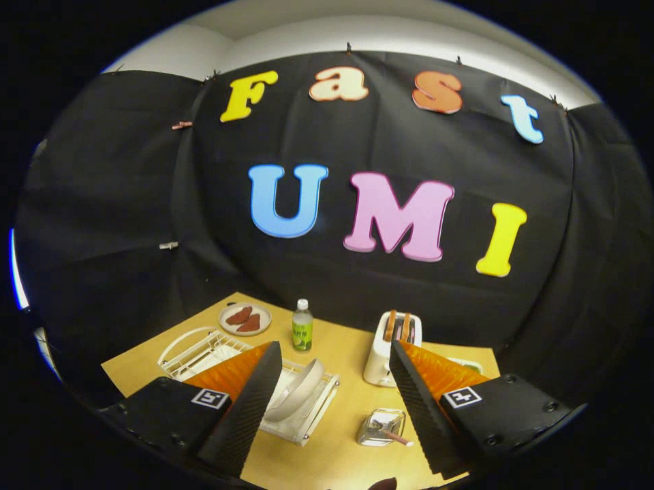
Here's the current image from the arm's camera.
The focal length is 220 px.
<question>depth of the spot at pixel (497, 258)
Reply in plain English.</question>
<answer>I'd say 634 mm.</answer>
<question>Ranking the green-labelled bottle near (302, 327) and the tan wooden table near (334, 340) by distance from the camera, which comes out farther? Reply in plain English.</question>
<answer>The tan wooden table.</answer>
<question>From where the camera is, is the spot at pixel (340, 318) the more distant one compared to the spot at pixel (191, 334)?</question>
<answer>Yes.</answer>
